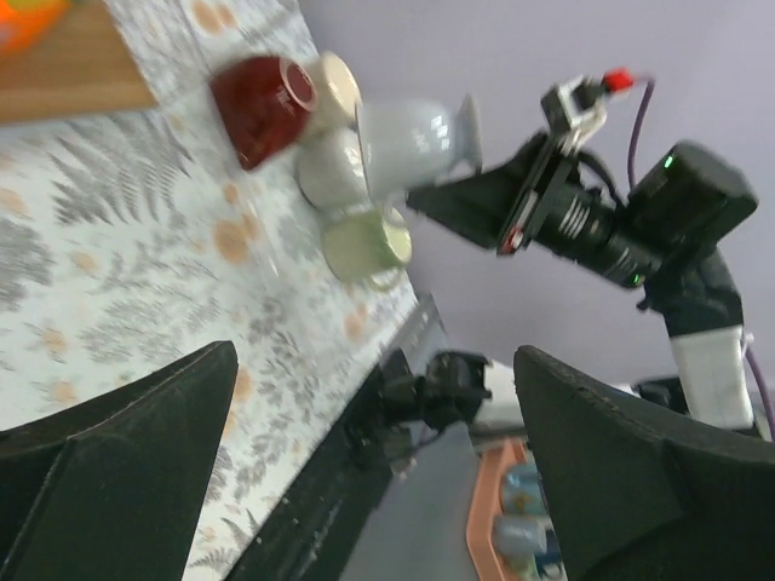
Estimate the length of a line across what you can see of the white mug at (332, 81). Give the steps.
True size ≈ 9.1 cm
Edge pixels: (329, 129), (335, 55)
Size in pixels = √((335 - 329)² + (129 - 55)²) = 74 px
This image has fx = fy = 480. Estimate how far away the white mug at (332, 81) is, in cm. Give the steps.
Distance = focal length × true size / size in pixels = 480 × 9.1 / 74 = 59.0 cm
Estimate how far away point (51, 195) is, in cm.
33.1
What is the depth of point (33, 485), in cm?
6.2
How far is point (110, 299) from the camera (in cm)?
35.2
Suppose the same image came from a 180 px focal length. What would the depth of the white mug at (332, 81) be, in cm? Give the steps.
Distance = focal length × true size / size in pixels = 180 × 9.1 / 74 = 22.1 cm
